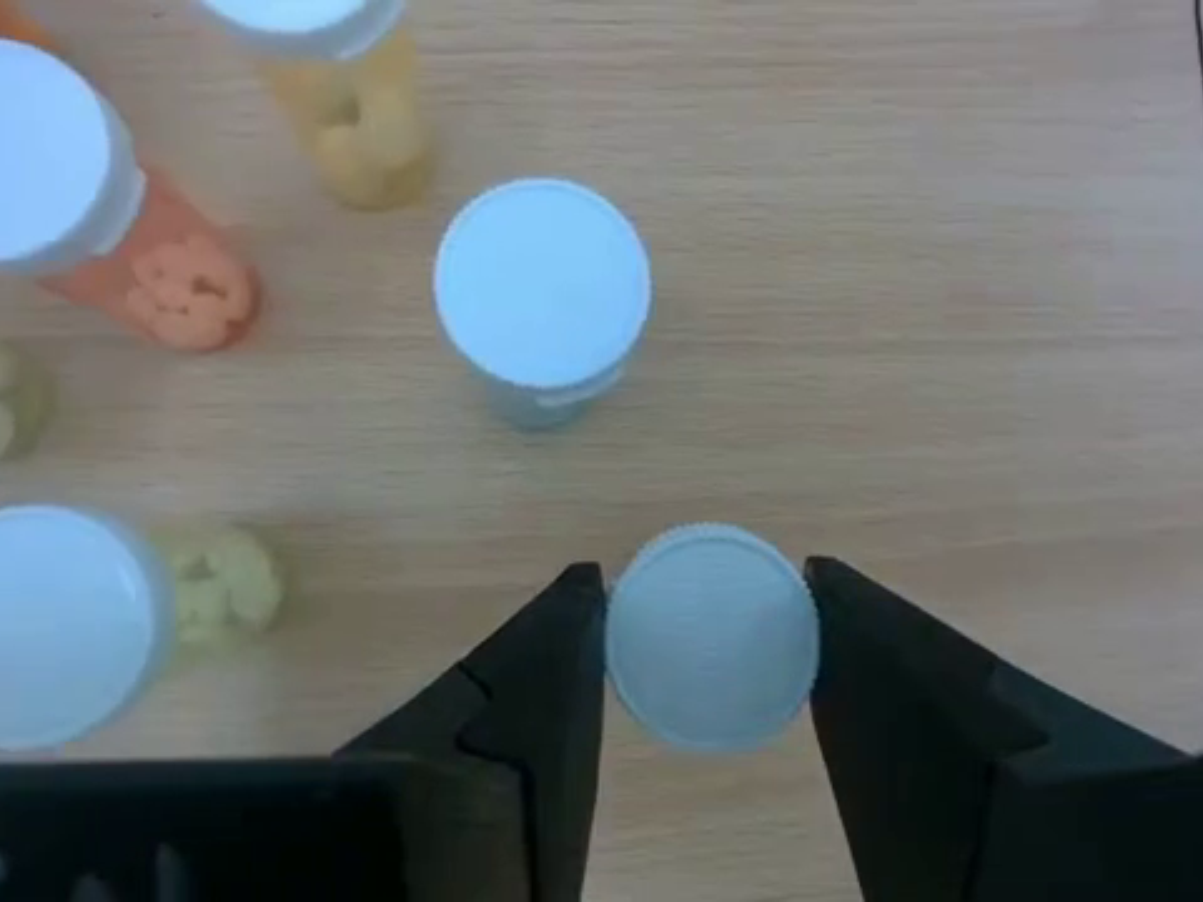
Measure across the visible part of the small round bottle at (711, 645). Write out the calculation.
Actual size ≈ 2.6 cm
Edge pixels: (711, 524), (711, 750)
Size in pixels = 750 − 524 = 226 px
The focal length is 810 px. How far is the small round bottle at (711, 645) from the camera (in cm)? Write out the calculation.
Distance from the camera = focal length × actual size ÷ size in pixels = 810 × 2.6 ÷ 226 = 9.3 cm
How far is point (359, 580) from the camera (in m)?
0.147
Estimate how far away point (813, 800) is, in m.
0.156
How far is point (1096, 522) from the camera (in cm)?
16.8
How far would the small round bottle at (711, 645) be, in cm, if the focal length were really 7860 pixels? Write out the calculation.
Distance from the camera = focal length × actual size ÷ size in pixels = 7860 × 2.6 ÷ 226 = 90.4 cm
